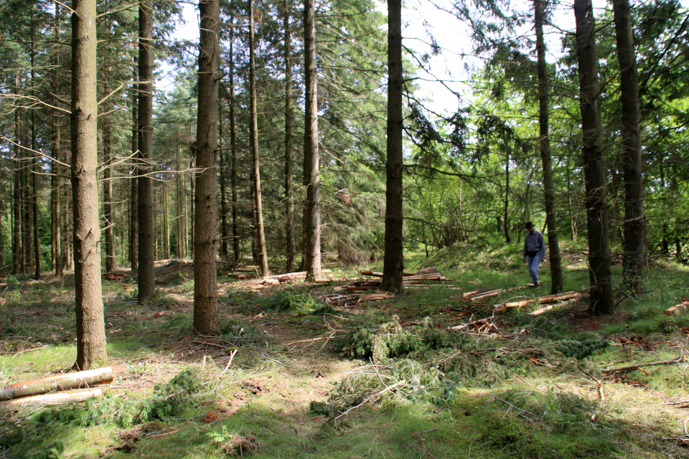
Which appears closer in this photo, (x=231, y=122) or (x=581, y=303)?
(x=581, y=303)

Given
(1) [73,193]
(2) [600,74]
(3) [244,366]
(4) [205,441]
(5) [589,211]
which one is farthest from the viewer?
(2) [600,74]

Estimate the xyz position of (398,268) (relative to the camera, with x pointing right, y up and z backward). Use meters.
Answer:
(1.53, -1.10, -10.51)

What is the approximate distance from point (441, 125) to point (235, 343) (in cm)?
773

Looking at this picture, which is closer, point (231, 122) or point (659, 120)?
point (659, 120)

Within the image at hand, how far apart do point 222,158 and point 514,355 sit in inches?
779

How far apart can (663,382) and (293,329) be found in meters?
5.88

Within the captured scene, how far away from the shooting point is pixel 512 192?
8805mm

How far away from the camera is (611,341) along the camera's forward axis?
5.14 metres

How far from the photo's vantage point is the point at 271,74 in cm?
1748

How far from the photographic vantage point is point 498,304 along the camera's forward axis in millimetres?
7711

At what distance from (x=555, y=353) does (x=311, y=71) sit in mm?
12413

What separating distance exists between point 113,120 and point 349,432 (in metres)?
17.5

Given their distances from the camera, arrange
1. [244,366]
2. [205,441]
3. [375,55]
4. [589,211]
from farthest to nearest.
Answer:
[375,55] → [589,211] → [244,366] → [205,441]

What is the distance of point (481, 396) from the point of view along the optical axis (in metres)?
4.07

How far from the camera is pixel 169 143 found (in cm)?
2964

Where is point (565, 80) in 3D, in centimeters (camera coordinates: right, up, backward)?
(581, 391, -977)

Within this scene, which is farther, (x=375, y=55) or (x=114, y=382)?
(x=375, y=55)

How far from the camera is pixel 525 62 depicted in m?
8.90

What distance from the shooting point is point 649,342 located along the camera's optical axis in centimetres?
484

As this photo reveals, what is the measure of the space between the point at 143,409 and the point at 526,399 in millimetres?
3904

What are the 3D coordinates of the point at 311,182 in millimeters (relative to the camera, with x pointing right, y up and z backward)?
(-1277, 1799, -14250)

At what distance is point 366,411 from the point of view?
13.4 ft
